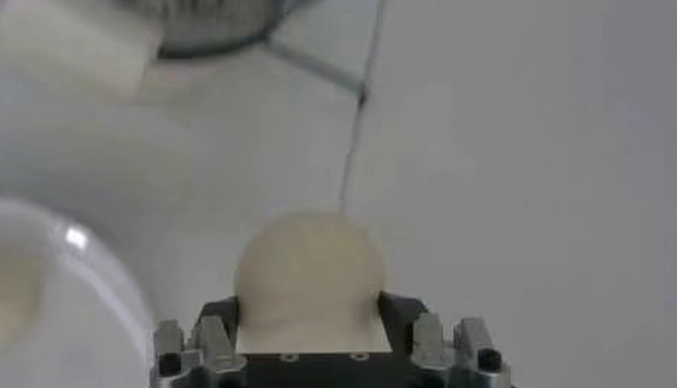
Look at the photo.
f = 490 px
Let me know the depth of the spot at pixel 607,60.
0.993 metres.
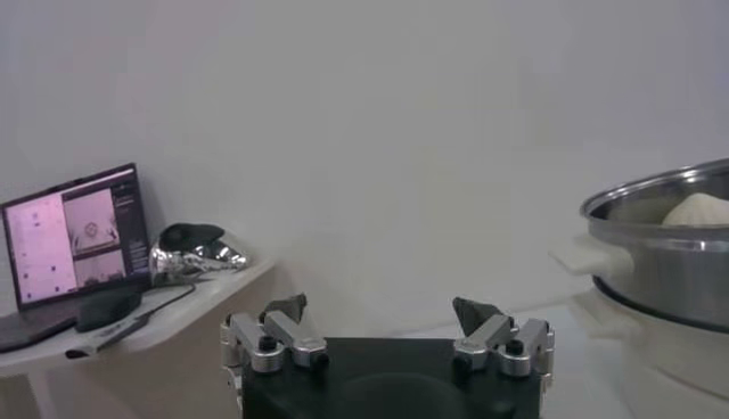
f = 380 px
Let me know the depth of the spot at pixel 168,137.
0.772 metres.
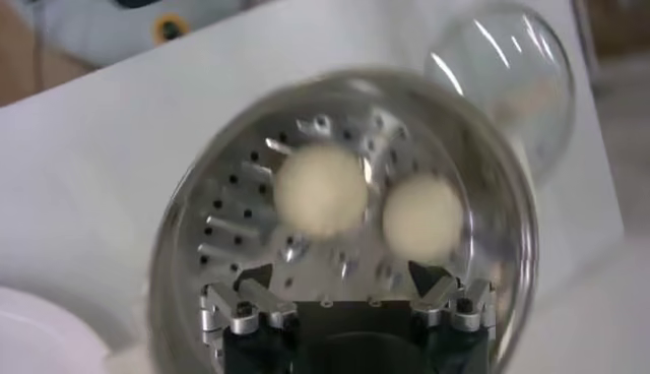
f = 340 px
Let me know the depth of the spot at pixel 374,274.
0.312 metres.
